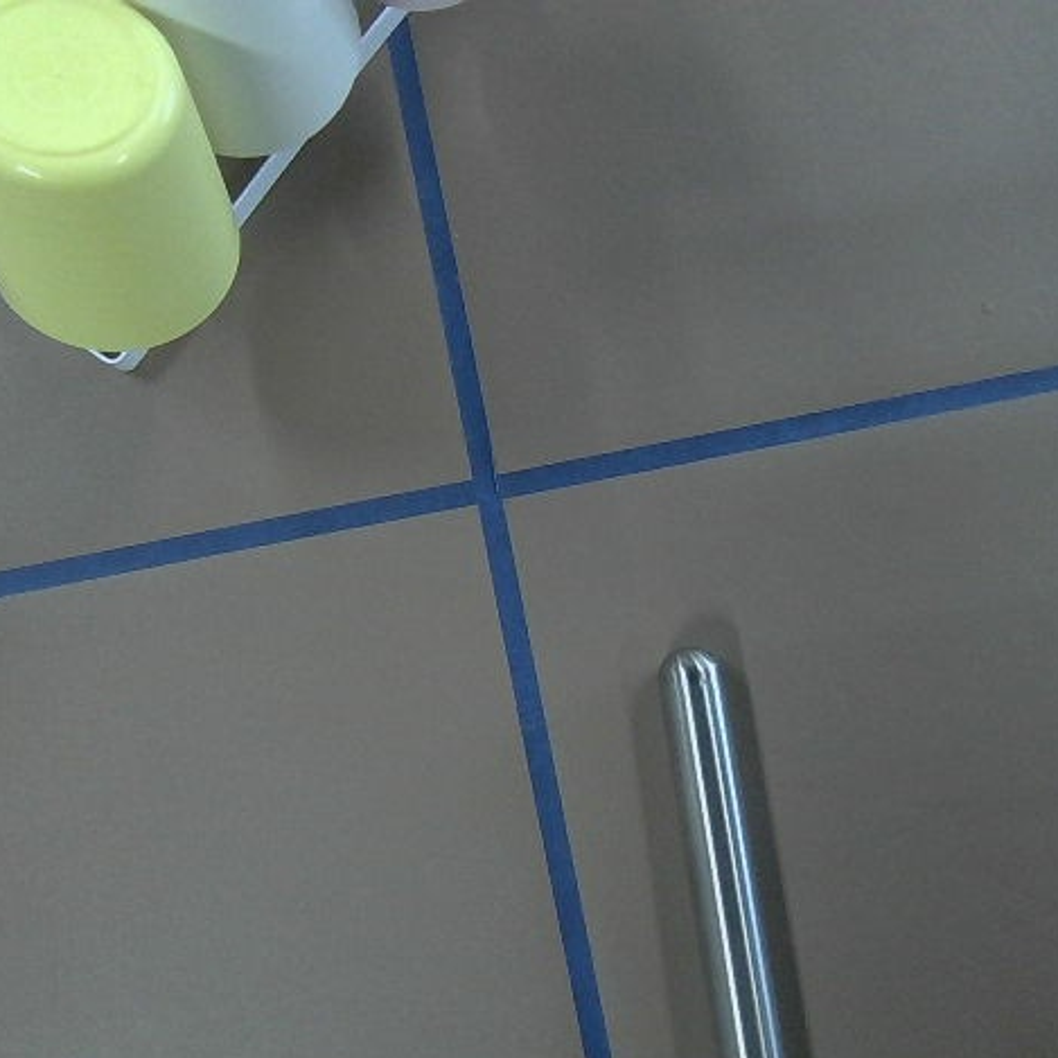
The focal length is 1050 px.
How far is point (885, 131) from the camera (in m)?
0.41
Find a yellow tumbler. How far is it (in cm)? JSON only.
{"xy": [102, 213], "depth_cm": 26.7}
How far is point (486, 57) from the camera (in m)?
0.41
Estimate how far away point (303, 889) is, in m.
0.40
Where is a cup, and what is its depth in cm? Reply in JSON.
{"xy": [271, 66], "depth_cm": 29.6}
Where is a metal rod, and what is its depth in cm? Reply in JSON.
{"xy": [693, 677], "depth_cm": 38.7}
